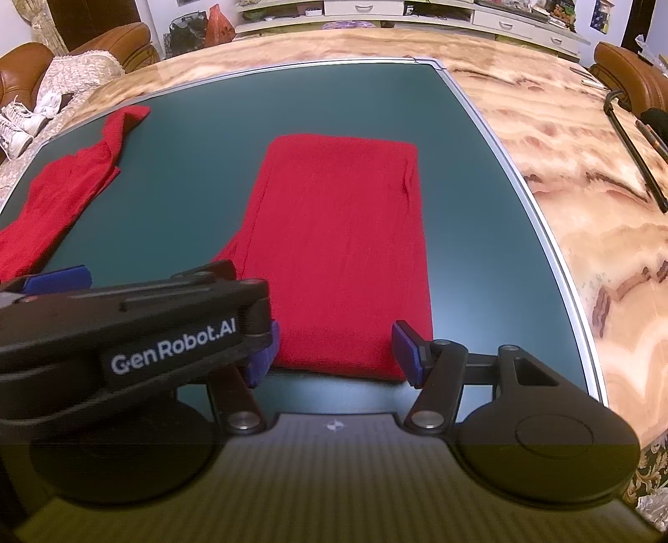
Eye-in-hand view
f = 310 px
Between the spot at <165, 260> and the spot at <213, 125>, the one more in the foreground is the spot at <165, 260>.
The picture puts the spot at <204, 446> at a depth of 49 millimetres.
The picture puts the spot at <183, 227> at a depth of 265 millimetres.
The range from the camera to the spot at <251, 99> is 375 millimetres.
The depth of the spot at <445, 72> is 407 millimetres.
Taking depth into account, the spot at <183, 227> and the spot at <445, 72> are 445 millimetres apart.
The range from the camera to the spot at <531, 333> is 201 millimetres.
